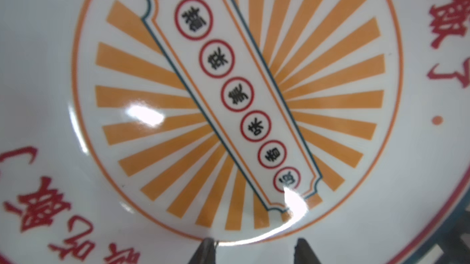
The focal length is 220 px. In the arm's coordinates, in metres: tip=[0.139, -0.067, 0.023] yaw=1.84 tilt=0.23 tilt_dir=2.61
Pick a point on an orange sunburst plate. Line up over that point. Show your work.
Orange sunburst plate: pixel (253, 79)
Going straight down, the gripper lands at: (249, 229)
Offset right in the picture ≈ 0.002 m
Offset up in the picture ≈ 0.067 m
Picture right, in the arm's axes = (cos(yaw), sin(yaw)) = (cos(1.84), sin(1.84)) = (-0.266, 0.964)
Picture up, in the arm's axes = (-sin(yaw), cos(yaw)) = (-0.964, -0.266)
Move = offset right × picture right + offset up × picture up = 0.002 × (-0.266, 0.964) + 0.067 × (-0.964, -0.266) = (-0.065, -0.016) m
New position = tip + move = (0.139, -0.067) + (-0.065, -0.016) = (0.074, -0.083) m
Length of the move = √((-0.065)² + (-0.016)²) = 0.067 m
Lined up before the move (within 0.02 m)? 0.067 ≥ 0.02, so no
